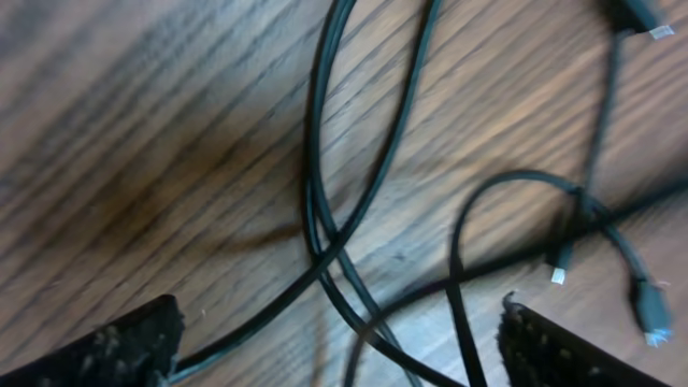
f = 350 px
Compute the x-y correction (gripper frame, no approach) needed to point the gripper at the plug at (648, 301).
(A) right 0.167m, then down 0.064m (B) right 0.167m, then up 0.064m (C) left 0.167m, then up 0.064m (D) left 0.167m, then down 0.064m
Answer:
A
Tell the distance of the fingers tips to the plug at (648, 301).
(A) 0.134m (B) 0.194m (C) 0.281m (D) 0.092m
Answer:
B
